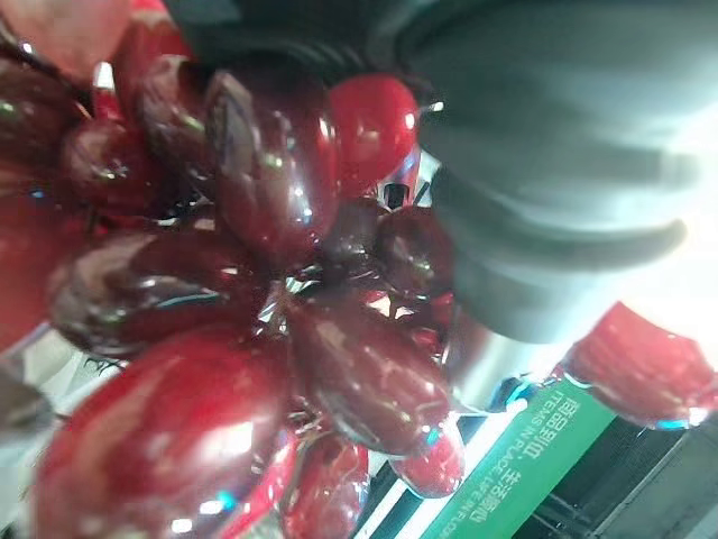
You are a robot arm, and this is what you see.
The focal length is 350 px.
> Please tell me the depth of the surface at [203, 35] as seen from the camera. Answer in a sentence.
It's roughly 6.6 cm from the lens.
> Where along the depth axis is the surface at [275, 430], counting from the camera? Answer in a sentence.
The camera is 7.1 cm from the surface at [275, 430].
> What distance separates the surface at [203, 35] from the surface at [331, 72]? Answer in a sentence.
They're about 2.4 cm apart.
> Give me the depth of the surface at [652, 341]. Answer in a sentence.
Its depth is about 7.9 cm.
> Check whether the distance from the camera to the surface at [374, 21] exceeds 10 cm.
no
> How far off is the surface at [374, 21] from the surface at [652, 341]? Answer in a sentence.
I'd say 8.6 cm.
